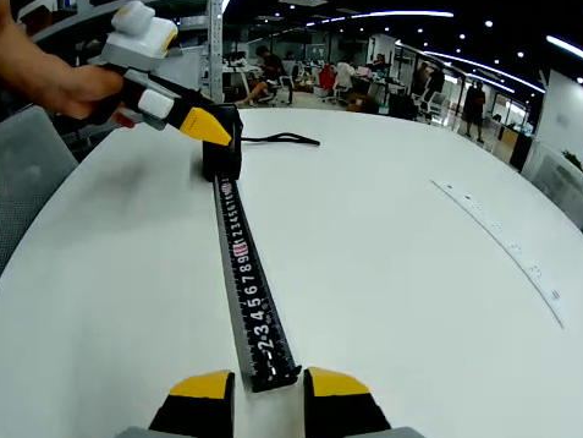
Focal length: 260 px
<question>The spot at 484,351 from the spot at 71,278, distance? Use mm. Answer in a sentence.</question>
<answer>From the spot at 484,351 to the spot at 71,278 it is 333mm.</answer>
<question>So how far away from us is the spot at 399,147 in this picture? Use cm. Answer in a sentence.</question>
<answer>Measured from the camera, the spot at 399,147 is 48.5cm away.</answer>
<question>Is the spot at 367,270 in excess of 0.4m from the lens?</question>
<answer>no</answer>
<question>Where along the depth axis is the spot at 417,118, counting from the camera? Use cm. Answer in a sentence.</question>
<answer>The spot at 417,118 lies at roughly 471.6cm from the camera.</answer>
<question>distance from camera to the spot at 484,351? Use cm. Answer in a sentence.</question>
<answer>The range from the camera to the spot at 484,351 is 13.4cm.</answer>
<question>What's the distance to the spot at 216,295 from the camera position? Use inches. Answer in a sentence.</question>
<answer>The camera sees the spot at 216,295 at a depth of 6.4in.</answer>
